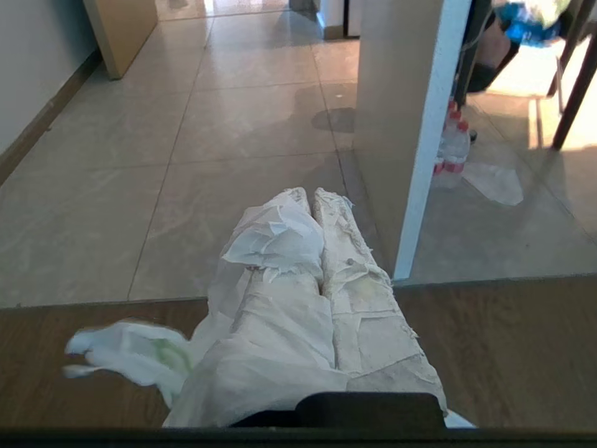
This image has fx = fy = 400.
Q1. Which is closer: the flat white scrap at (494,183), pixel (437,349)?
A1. pixel (437,349)

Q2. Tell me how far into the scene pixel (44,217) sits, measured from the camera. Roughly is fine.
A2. 1.2 meters

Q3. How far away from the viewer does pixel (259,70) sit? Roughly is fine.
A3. 2.0 meters

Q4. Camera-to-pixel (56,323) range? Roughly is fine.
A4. 0.9 meters

